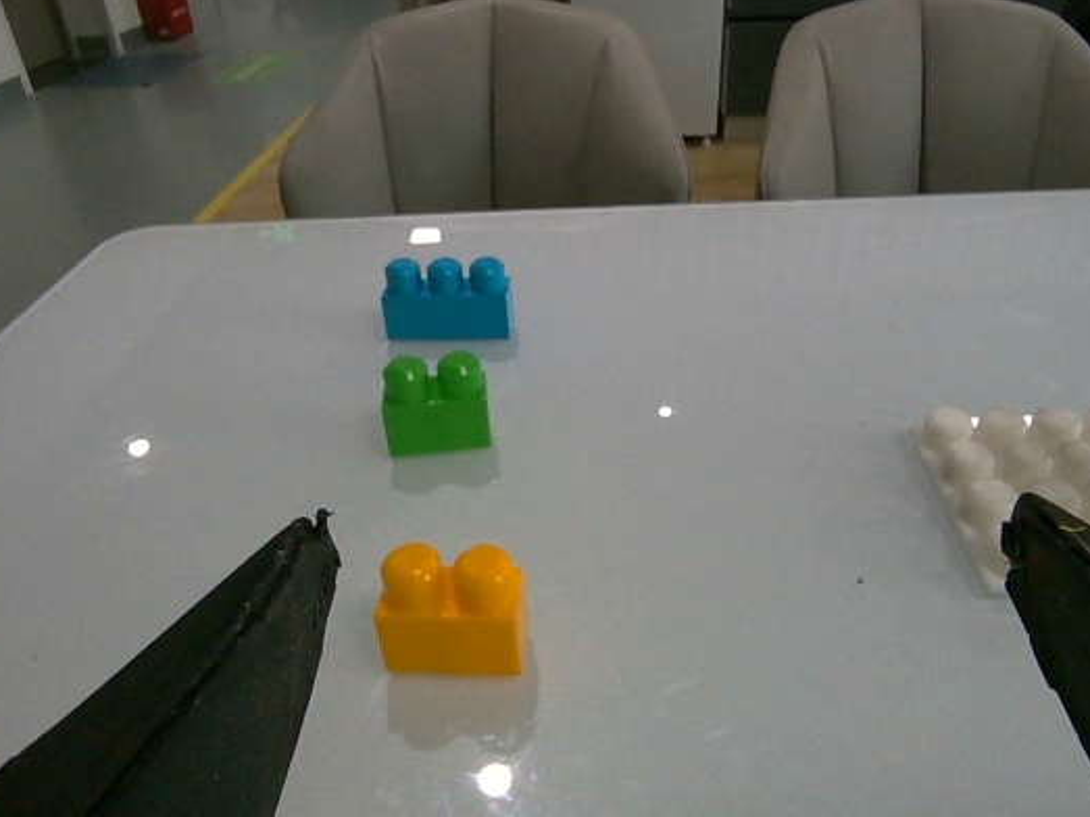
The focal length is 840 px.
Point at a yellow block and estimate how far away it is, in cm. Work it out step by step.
Position in the image: (451, 609)
Edge pixels: (376, 610), (526, 610)
Size in pixels = 526 − 376 = 150 px
Real size ≈ 6.7 cm
Depth = focal length × real size / size in pixels = 840 × 6.7 / 150 = 37.5 cm
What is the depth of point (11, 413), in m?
0.587
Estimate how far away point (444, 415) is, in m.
0.507
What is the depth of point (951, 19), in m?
0.973
